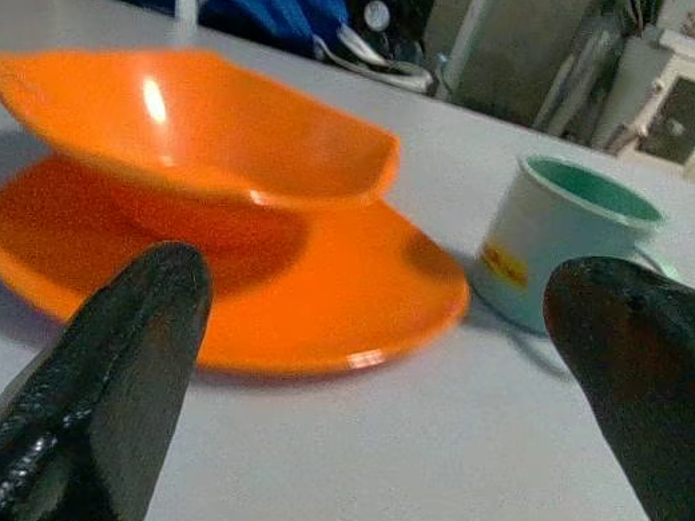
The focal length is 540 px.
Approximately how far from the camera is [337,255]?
29.6cm

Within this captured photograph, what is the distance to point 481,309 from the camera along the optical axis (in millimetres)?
303

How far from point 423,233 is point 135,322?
10.75 inches

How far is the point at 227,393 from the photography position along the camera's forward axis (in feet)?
0.653

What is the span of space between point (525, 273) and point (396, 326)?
0.292 ft

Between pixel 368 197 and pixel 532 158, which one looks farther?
pixel 532 158

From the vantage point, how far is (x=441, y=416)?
0.222 metres

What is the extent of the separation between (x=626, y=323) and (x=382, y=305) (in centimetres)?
18.7

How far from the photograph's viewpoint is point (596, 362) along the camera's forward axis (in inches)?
3.61

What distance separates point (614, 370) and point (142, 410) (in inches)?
2.78

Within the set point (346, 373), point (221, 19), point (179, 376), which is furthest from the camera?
point (221, 19)

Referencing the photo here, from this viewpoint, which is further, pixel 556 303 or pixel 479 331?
pixel 479 331

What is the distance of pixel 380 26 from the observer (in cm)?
85.8

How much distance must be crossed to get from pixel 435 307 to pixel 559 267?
16.8cm

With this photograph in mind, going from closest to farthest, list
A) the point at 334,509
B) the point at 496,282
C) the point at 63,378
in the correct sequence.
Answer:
the point at 63,378 < the point at 334,509 < the point at 496,282

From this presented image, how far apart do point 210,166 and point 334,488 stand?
0.212 m

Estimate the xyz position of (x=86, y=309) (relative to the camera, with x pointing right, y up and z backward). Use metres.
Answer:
(-0.034, -0.006, -0.071)

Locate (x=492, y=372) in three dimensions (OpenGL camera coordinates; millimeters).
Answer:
(68, -52, -258)

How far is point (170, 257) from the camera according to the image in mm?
88

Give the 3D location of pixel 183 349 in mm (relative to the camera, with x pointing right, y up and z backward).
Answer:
(-27, -14, -88)

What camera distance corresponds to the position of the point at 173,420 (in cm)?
8.6

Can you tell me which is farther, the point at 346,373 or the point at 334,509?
the point at 346,373

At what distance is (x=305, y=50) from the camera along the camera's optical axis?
2.466ft
